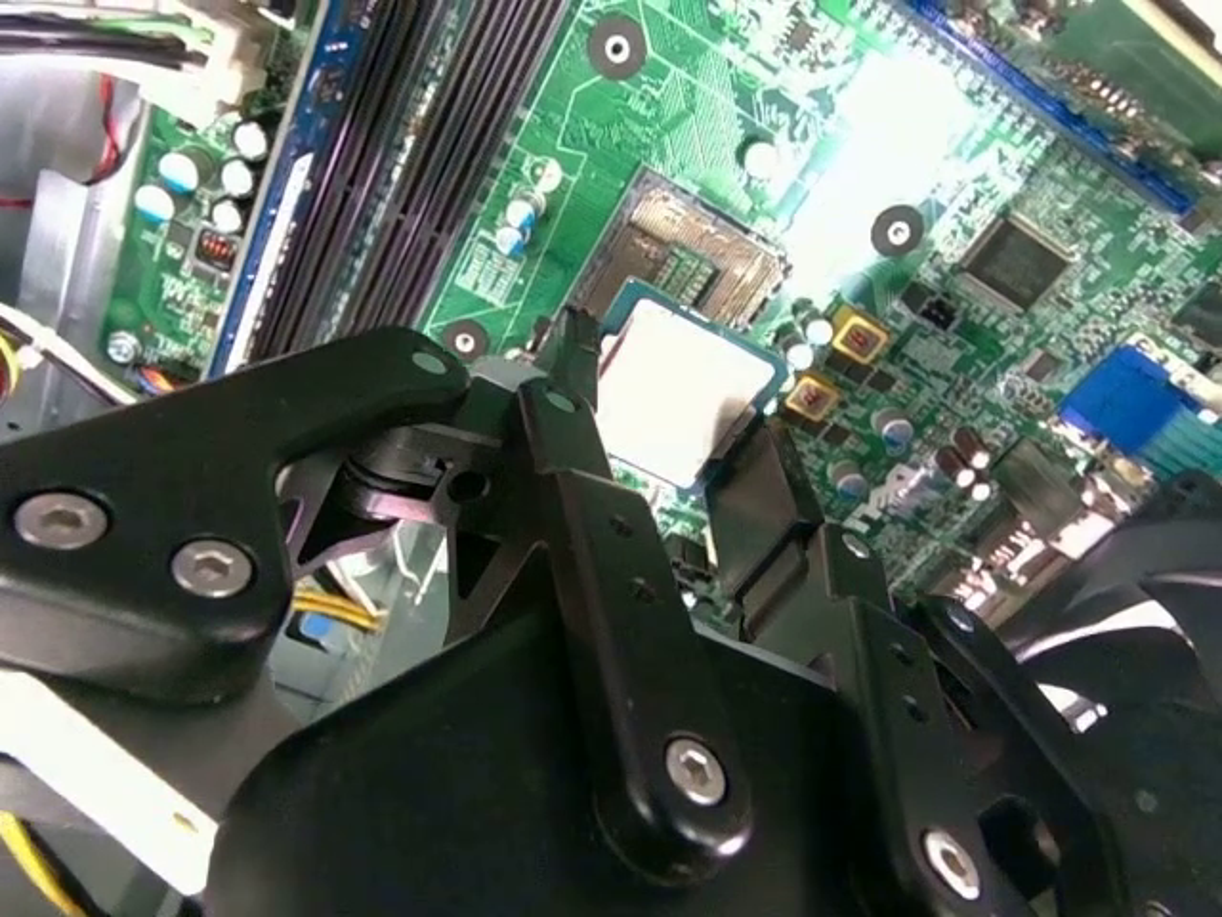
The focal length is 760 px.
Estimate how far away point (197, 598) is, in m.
0.06
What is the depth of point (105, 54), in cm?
12.2
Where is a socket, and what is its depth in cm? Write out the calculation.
Location: (705, 247)
Endpoints: (602, 232), (755, 319)
Apparent size = √((755 − 602)² + (319 − 232)²) = 176 px
True size ≈ 4.2 cm
Distance from the camera = focal length × true size ÷ apparent size = 760 × 4.2 ÷ 176 = 18.1 cm
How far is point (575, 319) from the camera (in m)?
0.15
